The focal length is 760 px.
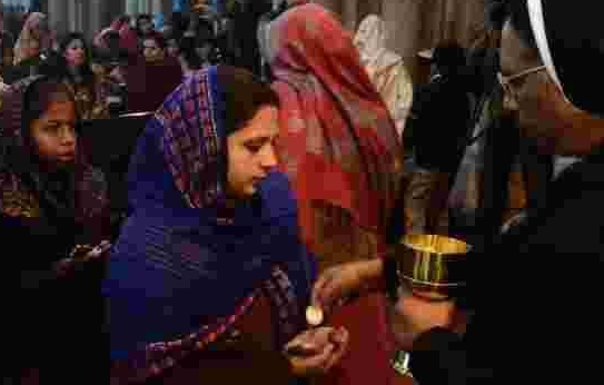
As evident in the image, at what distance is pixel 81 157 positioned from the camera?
2.32m

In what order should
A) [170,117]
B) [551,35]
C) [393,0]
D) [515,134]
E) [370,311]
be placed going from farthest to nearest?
[393,0] > [515,134] > [370,311] > [170,117] > [551,35]

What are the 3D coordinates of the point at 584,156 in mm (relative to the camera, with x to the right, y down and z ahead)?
(399, -52, 1146)

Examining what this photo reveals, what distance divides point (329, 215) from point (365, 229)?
0.13 m

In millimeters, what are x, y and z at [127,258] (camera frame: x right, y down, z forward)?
(-349, 133, 1487)

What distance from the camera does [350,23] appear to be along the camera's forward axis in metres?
7.36

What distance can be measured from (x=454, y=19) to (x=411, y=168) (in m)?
2.30

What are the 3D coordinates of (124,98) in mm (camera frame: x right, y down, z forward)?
(-1388, -735, 5783)

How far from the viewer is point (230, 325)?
58.8 inches

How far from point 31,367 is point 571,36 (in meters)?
1.84

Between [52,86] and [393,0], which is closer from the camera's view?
[52,86]

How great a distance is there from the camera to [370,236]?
89.7 inches

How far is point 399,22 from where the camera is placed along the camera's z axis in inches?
267

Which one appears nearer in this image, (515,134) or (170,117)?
(170,117)

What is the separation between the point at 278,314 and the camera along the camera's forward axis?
1.61m

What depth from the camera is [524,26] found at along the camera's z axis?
1129mm

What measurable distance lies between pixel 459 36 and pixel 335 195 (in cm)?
504

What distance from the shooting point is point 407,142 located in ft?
16.2

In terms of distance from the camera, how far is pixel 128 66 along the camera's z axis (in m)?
6.06

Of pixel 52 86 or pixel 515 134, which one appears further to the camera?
pixel 515 134

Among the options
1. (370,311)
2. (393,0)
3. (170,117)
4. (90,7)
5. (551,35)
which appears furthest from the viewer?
(90,7)

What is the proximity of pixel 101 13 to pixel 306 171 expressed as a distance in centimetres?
911

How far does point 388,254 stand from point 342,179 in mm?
656
